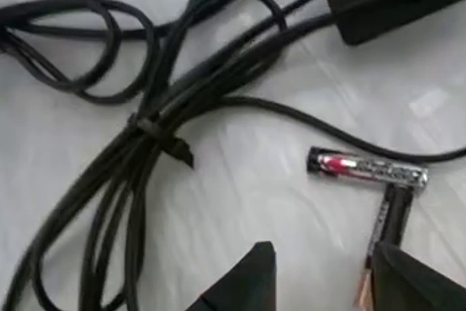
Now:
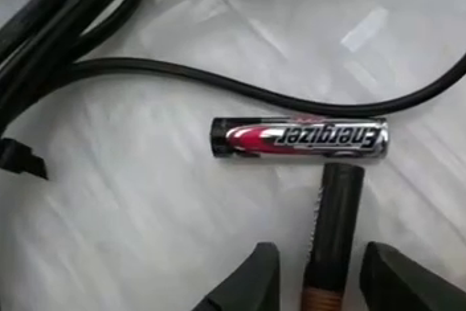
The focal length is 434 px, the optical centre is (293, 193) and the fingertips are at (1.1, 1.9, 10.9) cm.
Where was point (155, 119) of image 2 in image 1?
[270, 142]
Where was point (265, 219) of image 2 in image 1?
[335, 220]
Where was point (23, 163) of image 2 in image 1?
[183, 154]
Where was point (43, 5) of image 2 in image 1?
[219, 58]
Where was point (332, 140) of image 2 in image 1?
[389, 174]
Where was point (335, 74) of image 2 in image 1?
[397, 131]
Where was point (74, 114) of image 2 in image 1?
[217, 130]
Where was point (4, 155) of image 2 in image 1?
[175, 147]
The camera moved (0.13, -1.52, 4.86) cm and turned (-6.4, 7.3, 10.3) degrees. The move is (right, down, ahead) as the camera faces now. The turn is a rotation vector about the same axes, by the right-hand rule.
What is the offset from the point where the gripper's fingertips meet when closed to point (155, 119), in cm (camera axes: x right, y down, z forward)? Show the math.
Same point in image 1: (270, 142)
Lens distortion: small
Corrected for the turn = (270, 142) rotated by (6.4, -7.3, -10.3) degrees = (200, 101)
Shift in x = 200 - 155 = 45 px
Pixels from centre = 200 - 293 = -93 px
Depth = (focal length * move right - pixels from centre * move ahead) / shift = (434 * 0.13 - (-93) * 4.86) / 45 = (56.42 - (-451.98)) / 45 = 508.4 / 45 = 11.3 cm
Right of the camera = (x - centre x) * depth / focal length = (155 - 293) * 11.3 / 434 = -3.6 cm
Down from the camera = (y - centre y) * depth / focal length = (119 - 193) * 11.3 / 434 = -1.9 cm
Offset = (right, down, depth) - fingertips = (-3.6, -1.9, 11.3) - (1.1, 1.9, 10.9) = (-4.7, -3.8, 0.4) cm
Between the fingers? no
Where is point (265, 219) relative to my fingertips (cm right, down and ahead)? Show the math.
Same point in image 1: (335, 220)
Lens distortion: small
Corrected for the turn = (335, 220) rotated by (6.4, -7.3, -10.3) degrees = (280, 169)
Shift in y = 169 - 219 = -50 px
Pixels from centre = 169 - 193 = -24 px
Depth = (focal length * move down - pixels from centre * move ahead) / shift = (434 * (-1.52) - (-24) * 4.86) / (-50) = (-659.68 - (-116.64)) / (-50) = -543.04 / (-50) = 10.9 cm
Right of the camera = (x - centre x) * depth / focal length = (265 - 293) * 10.9 / 434 = -0.7 cm
Down from the camera = (y - centre y) * depth / focal length = (219 - 193) * 10.9 / 434 = 0.7 cm
Offset = (right, down, depth) - fingertips = (-0.7, 0.7, 10.9) - (1.1, 1.9, 10.9) = (-1.8, -1.2, 0.0) cm
Between the fingers? maybe
